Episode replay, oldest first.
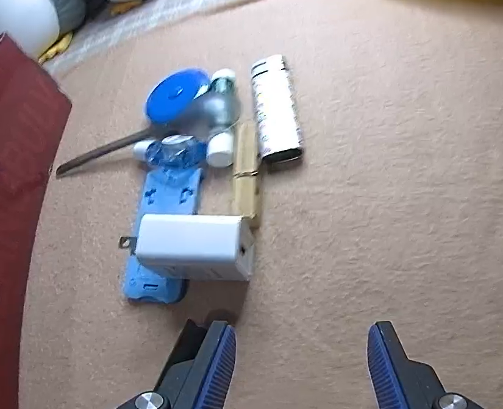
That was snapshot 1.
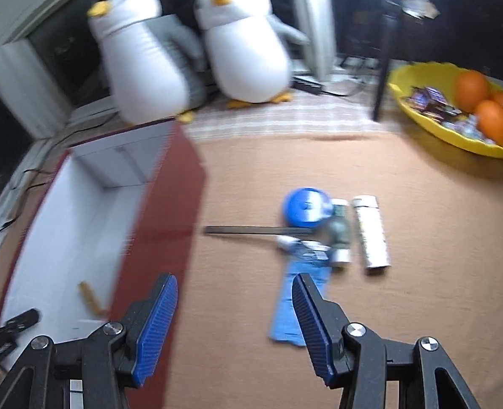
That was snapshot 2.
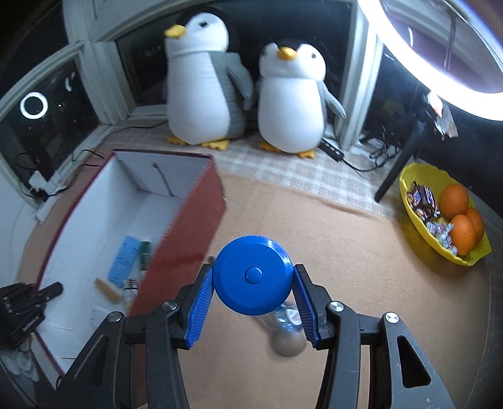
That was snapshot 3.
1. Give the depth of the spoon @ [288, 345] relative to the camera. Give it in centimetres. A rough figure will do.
18
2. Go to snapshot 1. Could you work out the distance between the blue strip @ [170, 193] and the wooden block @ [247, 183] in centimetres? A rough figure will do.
5
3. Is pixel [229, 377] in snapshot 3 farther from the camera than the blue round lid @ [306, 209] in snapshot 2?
No
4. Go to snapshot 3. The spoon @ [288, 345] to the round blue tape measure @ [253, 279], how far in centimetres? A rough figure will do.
14
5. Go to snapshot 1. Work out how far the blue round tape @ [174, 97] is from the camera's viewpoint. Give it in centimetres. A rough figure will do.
25
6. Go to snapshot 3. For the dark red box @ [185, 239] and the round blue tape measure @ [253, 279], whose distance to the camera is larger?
dark red box
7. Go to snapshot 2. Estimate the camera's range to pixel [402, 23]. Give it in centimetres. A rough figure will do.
25
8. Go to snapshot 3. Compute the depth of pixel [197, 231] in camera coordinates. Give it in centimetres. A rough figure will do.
21
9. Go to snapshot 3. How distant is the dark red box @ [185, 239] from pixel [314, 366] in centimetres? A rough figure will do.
21
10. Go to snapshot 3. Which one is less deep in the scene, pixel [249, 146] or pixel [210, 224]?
pixel [210, 224]
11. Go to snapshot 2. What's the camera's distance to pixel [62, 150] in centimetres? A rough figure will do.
52
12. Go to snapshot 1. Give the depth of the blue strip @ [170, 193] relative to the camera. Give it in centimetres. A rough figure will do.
21
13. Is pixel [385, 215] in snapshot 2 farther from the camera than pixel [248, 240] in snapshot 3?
Yes
